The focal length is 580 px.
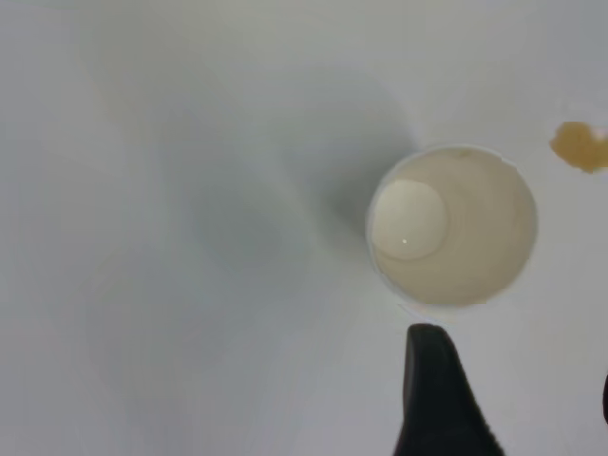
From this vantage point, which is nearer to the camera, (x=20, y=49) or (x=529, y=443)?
(x=20, y=49)

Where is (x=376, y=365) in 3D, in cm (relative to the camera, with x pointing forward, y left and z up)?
(43.8, -5.0, -9.8)

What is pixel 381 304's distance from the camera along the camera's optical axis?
1.427 feet

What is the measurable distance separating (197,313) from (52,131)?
0.165 metres

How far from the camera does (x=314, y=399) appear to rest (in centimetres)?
43.7

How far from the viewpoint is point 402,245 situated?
43.3cm

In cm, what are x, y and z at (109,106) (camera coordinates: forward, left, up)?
(41.7, 14.3, 9.1)

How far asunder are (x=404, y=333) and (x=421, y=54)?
0.676 feet

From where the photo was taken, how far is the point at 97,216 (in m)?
0.421

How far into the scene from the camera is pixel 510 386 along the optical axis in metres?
0.442

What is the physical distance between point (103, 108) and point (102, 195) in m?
0.061

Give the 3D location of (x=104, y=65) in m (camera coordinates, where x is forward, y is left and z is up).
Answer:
(0.415, 0.146, 0.121)

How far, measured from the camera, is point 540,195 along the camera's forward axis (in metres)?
0.436

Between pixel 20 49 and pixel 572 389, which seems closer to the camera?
pixel 20 49

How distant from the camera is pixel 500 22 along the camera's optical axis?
42.6 cm

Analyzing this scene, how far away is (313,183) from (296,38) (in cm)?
10.4

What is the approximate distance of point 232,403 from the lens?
0.434 metres

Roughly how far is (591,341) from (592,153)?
0.141 m

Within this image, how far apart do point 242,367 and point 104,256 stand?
0.129m

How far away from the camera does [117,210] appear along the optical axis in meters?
0.422
